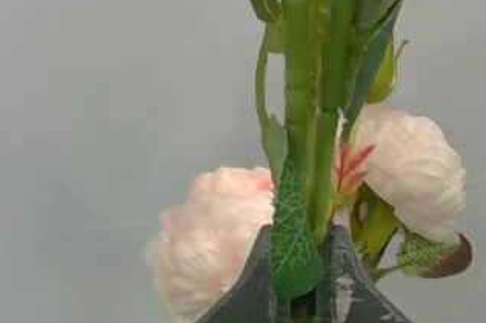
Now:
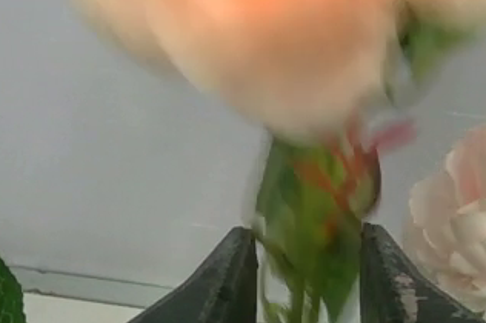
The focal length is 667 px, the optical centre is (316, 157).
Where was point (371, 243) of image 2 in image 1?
on the gripper
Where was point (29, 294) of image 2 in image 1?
out of view
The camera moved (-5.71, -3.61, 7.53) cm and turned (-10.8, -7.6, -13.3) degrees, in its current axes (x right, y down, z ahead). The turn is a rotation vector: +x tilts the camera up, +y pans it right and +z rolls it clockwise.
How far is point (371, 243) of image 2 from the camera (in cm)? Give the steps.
Match in image 1: it moves with the camera, so can't triangulate
Depth by eye ≈ 12.7 cm
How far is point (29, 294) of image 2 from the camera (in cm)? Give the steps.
Match in image 1: out of view, so can't triangulate
Depth by eye ≈ 58.1 cm
